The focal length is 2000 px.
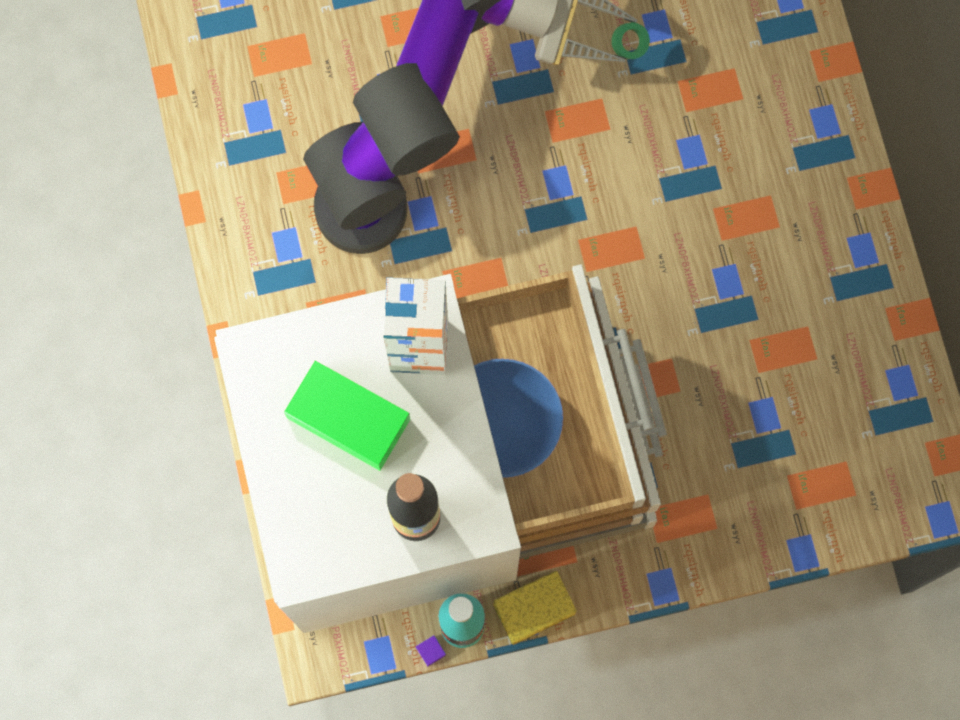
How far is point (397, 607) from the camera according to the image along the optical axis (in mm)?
2732

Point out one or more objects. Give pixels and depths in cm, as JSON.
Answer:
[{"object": "box", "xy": [416, 325], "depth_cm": 230.0}, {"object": "bottle", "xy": [413, 507], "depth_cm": 226.8}]

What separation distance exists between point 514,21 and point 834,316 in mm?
618

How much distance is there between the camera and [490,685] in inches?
134.61

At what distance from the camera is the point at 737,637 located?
3437mm

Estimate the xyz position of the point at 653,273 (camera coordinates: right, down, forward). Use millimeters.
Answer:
(248, -124, 2866)

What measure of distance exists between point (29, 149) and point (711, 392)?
1.464 metres

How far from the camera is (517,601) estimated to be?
8.927 ft

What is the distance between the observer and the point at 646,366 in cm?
261.5

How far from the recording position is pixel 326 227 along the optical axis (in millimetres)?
2846

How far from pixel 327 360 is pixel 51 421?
3.877ft

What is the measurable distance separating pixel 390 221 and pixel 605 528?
1.786ft

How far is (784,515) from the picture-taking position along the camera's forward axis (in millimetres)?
2788

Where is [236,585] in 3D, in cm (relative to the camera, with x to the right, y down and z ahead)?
(-42.0, 38.9, 345.8)

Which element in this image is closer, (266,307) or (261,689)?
(266,307)

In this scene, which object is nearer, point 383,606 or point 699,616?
point 383,606

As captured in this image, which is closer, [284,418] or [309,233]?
[284,418]

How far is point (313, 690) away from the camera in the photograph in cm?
273.5
